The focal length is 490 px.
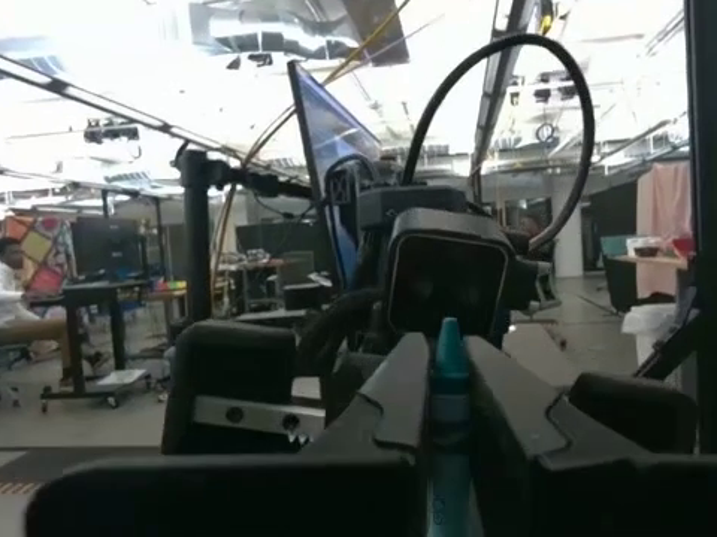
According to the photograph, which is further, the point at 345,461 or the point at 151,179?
the point at 151,179

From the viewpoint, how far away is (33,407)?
3.900 metres

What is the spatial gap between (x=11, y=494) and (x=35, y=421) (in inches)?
45.97

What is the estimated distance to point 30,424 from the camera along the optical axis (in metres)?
3.533

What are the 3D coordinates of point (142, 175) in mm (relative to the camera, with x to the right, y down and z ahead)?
(-2245, -976, 5276)

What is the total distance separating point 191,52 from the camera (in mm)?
3793

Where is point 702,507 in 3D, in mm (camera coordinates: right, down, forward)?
(25, 18, 33)

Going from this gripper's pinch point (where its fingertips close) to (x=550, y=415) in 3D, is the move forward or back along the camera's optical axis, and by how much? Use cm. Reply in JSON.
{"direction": "back", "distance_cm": 4.2}

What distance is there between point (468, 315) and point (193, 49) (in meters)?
4.124

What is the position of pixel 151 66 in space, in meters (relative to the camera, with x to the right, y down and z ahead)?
(-1.576, -1.552, 3.856)

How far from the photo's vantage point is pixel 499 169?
5.104 meters

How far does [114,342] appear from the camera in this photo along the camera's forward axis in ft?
13.958

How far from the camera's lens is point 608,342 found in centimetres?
402.9

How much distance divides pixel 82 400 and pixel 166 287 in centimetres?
114.7

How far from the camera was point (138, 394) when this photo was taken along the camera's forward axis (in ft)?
13.187

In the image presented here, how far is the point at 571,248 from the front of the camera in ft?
17.162

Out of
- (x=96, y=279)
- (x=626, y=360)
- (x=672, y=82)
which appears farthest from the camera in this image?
(x=672, y=82)

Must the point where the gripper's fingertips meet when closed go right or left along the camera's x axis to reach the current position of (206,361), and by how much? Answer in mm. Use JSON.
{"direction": "left", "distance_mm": 73}

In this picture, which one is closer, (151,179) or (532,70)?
(532,70)

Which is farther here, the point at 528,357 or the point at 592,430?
the point at 528,357

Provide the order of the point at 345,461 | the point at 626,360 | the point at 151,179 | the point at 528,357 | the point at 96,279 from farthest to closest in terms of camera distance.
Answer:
the point at 151,179 → the point at 96,279 → the point at 626,360 → the point at 528,357 → the point at 345,461

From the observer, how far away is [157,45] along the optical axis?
3673 millimetres

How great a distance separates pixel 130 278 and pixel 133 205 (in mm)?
1524

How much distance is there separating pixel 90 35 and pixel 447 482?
4127 millimetres

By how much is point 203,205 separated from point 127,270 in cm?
335.9

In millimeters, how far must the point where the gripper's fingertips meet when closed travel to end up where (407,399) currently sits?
37

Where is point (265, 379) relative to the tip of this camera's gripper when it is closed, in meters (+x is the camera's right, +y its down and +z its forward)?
(-0.054, 0.020, 0.072)
